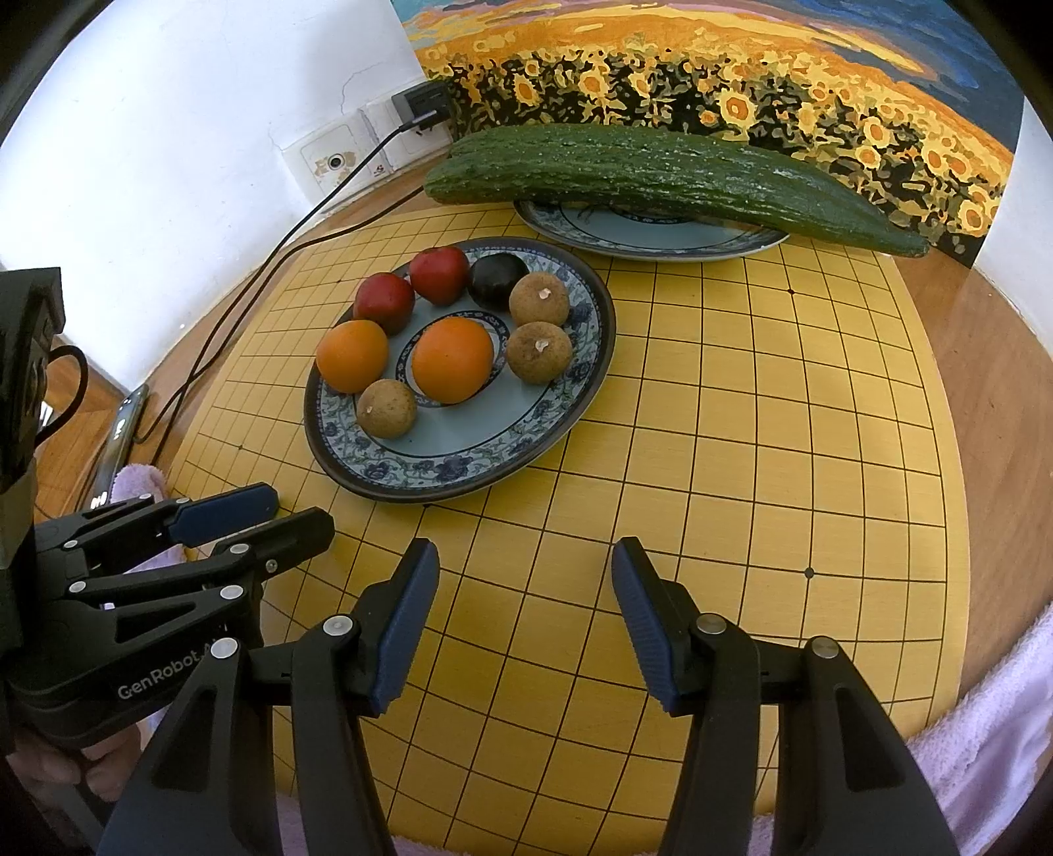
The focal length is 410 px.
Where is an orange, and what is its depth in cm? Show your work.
Position in the image: (455, 349)
Edge pixels: (430, 397), (475, 321)
Span in the image = sqrt((475 - 430)^2 + (397 - 321)^2) = 88 px
Actual span ≈ 3.4 cm
Depth = focal length * actual span / span in the image = 410 * 3.4 / 88 = 15.8 cm
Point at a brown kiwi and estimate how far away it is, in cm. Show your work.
Position in the image: (539, 351)
Edge pixels: (515, 374), (560, 329)
Span in the image = sqrt((560 - 515)^2 + (374 - 329)^2) = 64 px
Actual span ≈ 2.4 cm
Depth = focal length * actual span / span in the image = 410 * 2.4 / 64 = 15.4 cm
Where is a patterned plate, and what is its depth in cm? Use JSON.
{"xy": [605, 230], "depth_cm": 19.8}
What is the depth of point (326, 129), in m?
0.27
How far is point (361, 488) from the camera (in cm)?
14.5
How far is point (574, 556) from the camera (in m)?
0.13
